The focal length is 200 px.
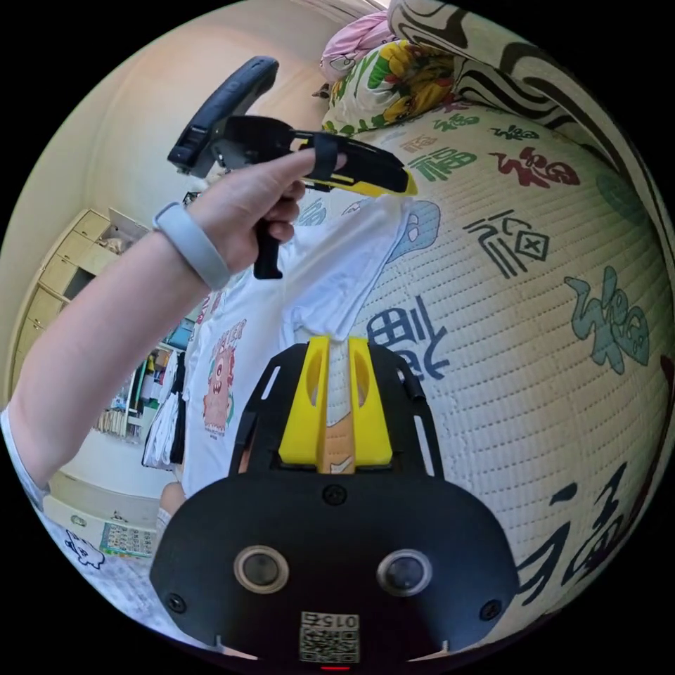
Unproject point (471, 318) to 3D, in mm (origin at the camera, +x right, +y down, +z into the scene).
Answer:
(102, -17, 128)

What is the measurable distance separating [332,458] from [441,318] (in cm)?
15.2

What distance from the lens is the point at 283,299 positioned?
0.305 metres

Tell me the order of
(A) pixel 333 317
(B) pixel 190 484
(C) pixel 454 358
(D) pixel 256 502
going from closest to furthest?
(D) pixel 256 502 < (C) pixel 454 358 < (A) pixel 333 317 < (B) pixel 190 484

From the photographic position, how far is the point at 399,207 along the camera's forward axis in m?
0.216

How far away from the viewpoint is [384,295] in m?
0.183

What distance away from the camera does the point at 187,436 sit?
0.499 m

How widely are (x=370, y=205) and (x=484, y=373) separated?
271mm

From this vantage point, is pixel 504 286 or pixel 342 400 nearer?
pixel 504 286

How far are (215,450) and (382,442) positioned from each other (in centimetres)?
40.6

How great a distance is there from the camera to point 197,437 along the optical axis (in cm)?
41.4

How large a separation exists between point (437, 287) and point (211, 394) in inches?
19.35

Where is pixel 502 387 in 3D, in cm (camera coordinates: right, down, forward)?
(10.8, 3.0, 9.9)

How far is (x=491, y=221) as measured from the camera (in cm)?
13.6

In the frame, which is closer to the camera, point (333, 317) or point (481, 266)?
point (481, 266)

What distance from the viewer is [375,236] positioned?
220mm

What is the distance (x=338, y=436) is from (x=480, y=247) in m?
0.213

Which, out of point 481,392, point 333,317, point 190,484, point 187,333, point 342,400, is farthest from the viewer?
point 187,333

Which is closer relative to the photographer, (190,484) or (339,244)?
(339,244)

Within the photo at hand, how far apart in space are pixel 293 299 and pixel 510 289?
0.263 meters

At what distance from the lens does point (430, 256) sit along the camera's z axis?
0.167 metres

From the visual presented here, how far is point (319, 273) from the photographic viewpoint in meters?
0.265

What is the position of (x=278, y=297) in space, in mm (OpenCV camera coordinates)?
(-97, -74, 321)
